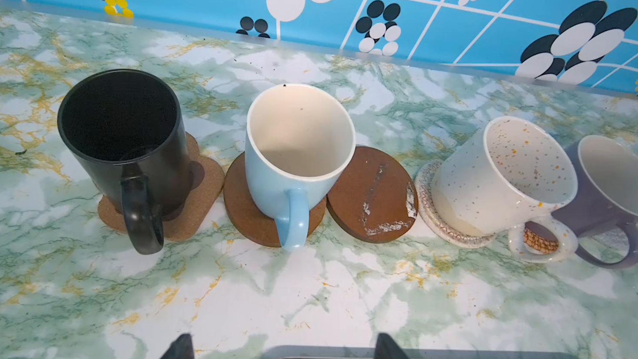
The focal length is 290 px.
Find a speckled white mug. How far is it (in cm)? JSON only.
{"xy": [500, 175], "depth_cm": 24.7}
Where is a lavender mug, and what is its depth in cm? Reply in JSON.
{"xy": [612, 184], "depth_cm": 32.0}
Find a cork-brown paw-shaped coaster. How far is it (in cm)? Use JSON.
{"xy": [204, 202], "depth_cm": 29.3}
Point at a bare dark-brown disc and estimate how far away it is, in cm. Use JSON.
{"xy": [372, 193], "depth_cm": 32.5}
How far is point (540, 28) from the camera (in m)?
0.458
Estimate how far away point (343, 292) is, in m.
0.281
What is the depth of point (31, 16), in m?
0.370
